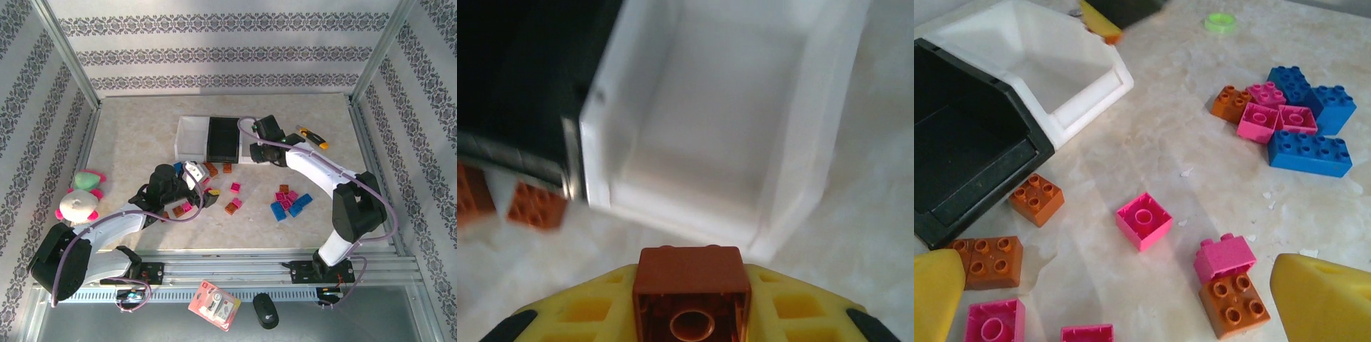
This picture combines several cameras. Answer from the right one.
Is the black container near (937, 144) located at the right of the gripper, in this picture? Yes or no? No
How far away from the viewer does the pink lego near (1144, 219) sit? 24.4 centimetres
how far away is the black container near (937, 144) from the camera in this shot 31.6 centimetres
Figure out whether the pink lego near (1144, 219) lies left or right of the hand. Right
